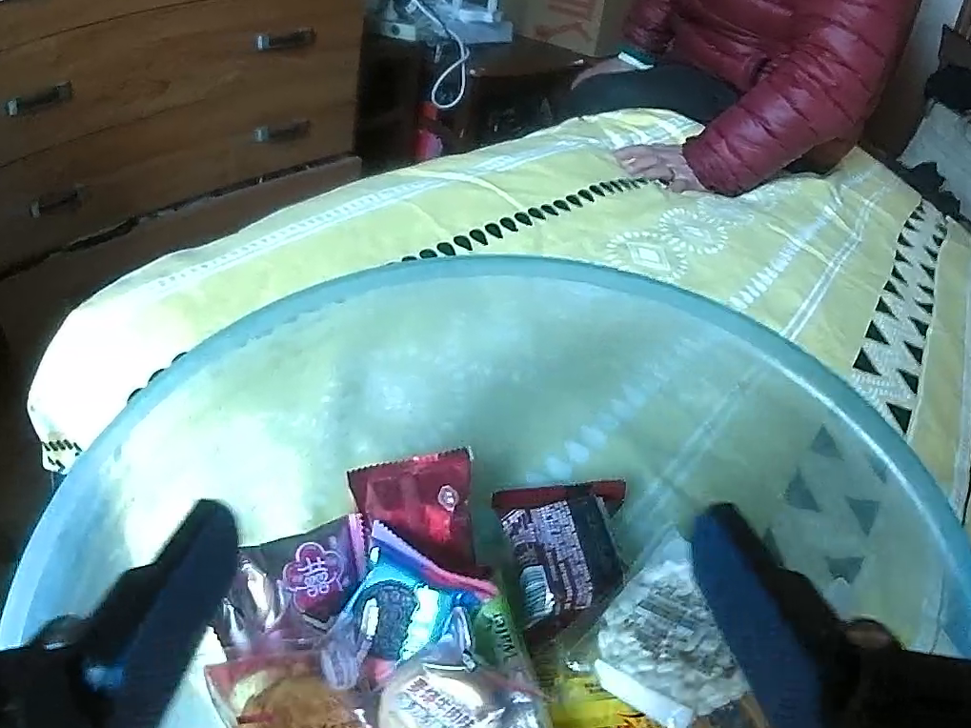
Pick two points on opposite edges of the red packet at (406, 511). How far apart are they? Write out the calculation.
Actual size ~ 4.3 cm
Endpoints: (364, 514), (467, 509)
Apparent size = sqrt((467 - 364)**2 + (514 - 509)**2) = 103 px
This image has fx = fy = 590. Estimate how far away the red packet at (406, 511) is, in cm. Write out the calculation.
Distance = focal length * actual size / apparent size = 590 * 4.3 / 103 = 24.6 cm
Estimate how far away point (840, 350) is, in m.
0.441
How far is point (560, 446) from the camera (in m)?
0.304
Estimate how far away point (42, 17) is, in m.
0.531
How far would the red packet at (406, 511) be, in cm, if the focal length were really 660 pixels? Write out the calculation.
Distance = focal length * actual size / apparent size = 660 * 4.3 / 103 = 27.6 cm
